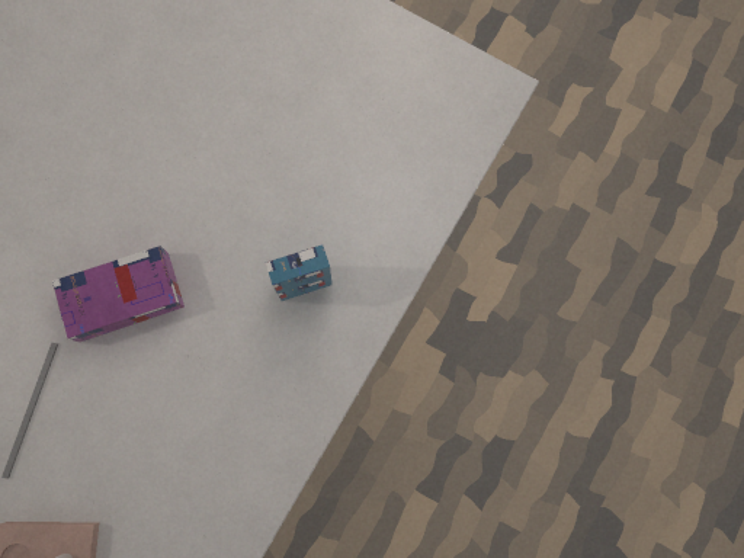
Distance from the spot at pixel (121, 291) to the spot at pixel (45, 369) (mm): 157
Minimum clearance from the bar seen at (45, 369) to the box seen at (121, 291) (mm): 29
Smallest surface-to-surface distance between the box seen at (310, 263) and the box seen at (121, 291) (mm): 136
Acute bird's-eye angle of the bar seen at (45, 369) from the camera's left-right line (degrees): 76
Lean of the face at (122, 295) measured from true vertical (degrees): 90
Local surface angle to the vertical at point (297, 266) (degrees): 89
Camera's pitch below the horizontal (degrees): 77
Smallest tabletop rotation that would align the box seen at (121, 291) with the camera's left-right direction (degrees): 20
